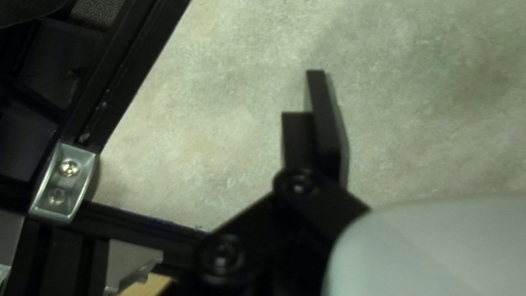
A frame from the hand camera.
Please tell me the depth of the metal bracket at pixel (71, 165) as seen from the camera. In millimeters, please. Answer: Roughly 239 millimeters from the viewpoint.
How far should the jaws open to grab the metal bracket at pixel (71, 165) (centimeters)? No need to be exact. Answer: The metal bracket at pixel (71, 165): about 2 centimeters.
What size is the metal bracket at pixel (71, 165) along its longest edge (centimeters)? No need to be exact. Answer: 3 centimeters end to end.
